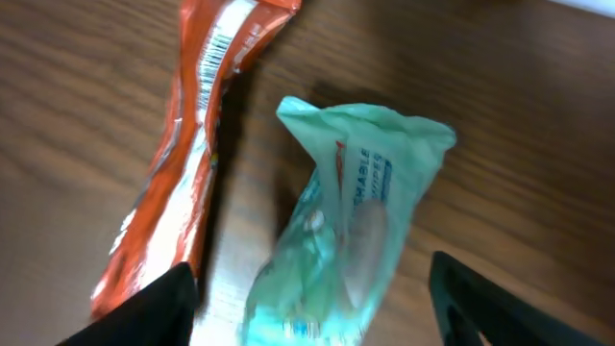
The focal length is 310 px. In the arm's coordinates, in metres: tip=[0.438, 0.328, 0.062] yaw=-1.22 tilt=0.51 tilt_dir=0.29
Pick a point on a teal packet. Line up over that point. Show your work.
Teal packet: pixel (356, 211)
Where the gripper would land: (302, 264)
Error right in the image ≈ 0.021 m
Error up in the image ≈ 0.022 m
Image right, in the arm's axes = (cos(yaw), sin(yaw)) = (cos(-1.22), sin(-1.22)) = (0.344, -0.939)
Image up, in the arm's axes = (-sin(yaw), cos(yaw)) = (0.939, 0.344)
Move = error right * image right + error up * image up = 0.021 * (0.344, -0.939) + 0.022 * (0.939, 0.344) = (0.028, -0.012) m
Target = tip + move = (0.438, 0.328) + (0.028, -0.012) = (0.466, 0.316) m
Length of the move = sqrt(0.028^2 + (-0.012)^2) = 0.030 m
Lined up already (within 0.02 m)? 0.030 >= 0.02, so no
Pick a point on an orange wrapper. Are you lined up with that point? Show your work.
Orange wrapper: pixel (193, 163)
Where the gripper would land: (302, 264)
Error right in the image ≈ -0.045 m
Error up in the image ≈ 0.041 m
Image right, in the arm's axes = (cos(yaw), sin(yaw)) = (cos(-1.22), sin(-1.22)) = (0.344, -0.939)
Image up, in the arm's axes = (-sin(yaw), cos(yaw)) = (0.939, 0.344)
Move = error right * image right + error up * image up = -0.045 * (0.344, -0.939) + 0.041 * (0.939, 0.344) = (0.023, 0.056) m
Target = tip + move = (0.438, 0.328) + (0.023, 0.056) = (0.461, 0.384) m
Length of the move = sqrt(0.023^2 + 0.056^2) = 0.061 m
Lined up (within 0.02 m)? 0.061 >= 0.02, so no
